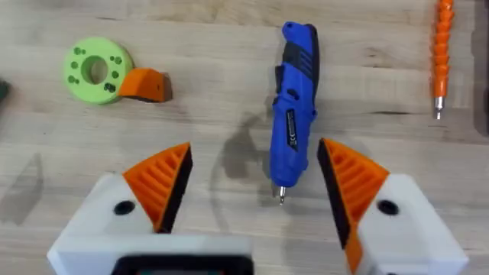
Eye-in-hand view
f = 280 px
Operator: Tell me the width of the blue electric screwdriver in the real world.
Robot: 2.1 in
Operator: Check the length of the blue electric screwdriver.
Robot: 7.9 in
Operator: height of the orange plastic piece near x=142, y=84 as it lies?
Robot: 3.5 in
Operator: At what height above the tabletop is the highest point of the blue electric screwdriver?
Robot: 1.8 in
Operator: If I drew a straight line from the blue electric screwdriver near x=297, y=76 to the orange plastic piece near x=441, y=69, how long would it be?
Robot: 7.4 in
